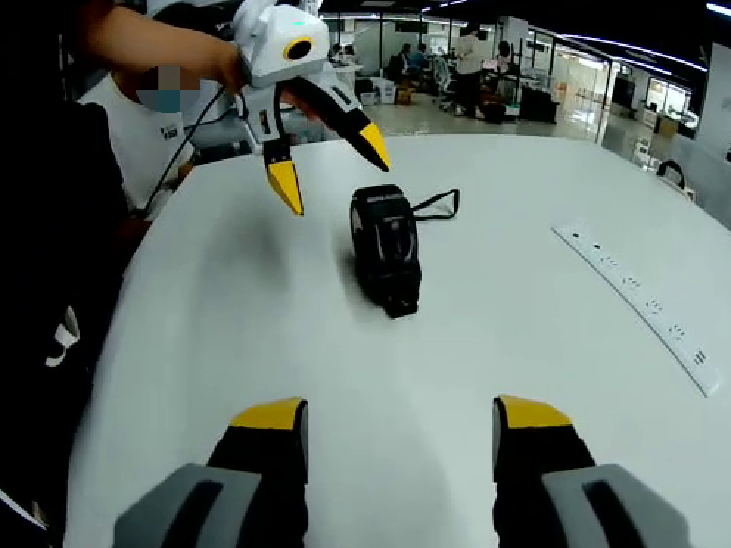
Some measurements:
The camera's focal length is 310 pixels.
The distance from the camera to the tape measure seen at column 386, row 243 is 239 mm.
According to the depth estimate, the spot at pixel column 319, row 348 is 237 mm from the camera.
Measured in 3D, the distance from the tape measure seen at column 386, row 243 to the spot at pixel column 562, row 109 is 5853 mm.
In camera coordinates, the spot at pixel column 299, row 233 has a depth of 364 mm.
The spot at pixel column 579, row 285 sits 270 mm from the camera.
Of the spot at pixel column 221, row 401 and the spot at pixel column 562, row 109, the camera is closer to the spot at pixel column 221, row 401.
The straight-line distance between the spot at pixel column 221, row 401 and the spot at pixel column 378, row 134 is 262 mm.
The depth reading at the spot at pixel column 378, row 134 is 270 mm.
